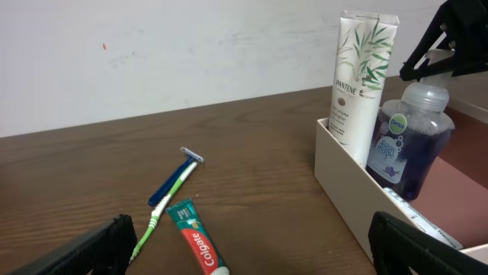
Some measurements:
Give the horizontal offset in the image from the fingertips to the toothpaste tube located at (181, 212).
Answer:
Left 8.1 cm
Say how far the tool tip is from the green toothbrush.
Answer:
26.1 cm
How far does the arm still need to advance before the fingertips are even with the toothpaste tube located at (181, 212)?
Answer:
16.8 cm
